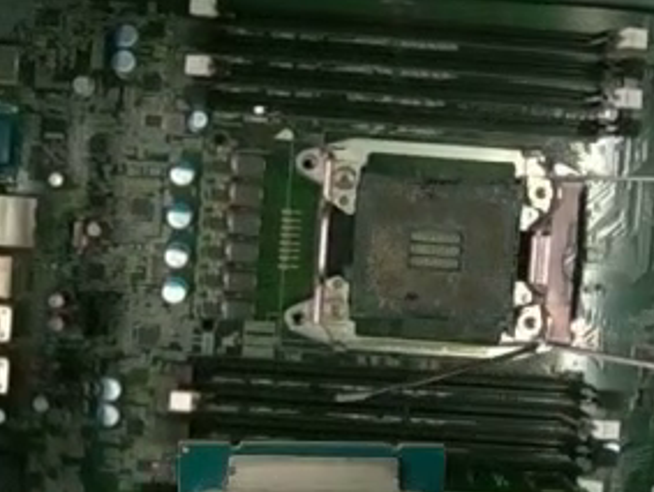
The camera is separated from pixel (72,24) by 31.9 centimeters.
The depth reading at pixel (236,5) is 32.1 centimeters.
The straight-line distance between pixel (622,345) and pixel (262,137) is 15.2 centimeters.
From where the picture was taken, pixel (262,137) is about 32.7 centimeters away.
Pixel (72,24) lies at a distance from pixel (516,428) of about 21.6 centimeters.
